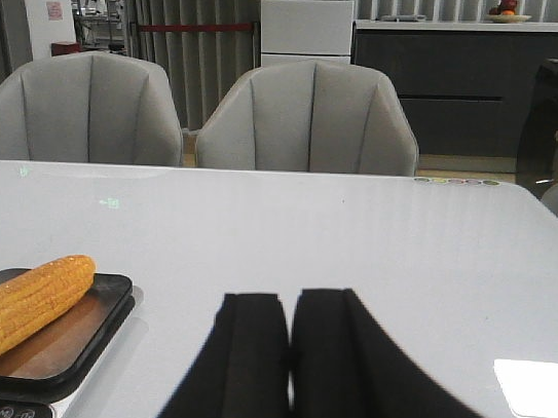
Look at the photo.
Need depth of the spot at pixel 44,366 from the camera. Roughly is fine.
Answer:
36 cm
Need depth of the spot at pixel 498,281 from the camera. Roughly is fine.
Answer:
55 cm
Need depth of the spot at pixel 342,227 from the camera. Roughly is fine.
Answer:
67 cm
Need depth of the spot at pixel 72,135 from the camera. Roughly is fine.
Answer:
120 cm
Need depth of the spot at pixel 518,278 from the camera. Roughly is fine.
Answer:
55 cm
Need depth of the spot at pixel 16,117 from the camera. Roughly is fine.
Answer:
115 cm
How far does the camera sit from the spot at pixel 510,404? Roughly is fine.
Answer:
38 cm
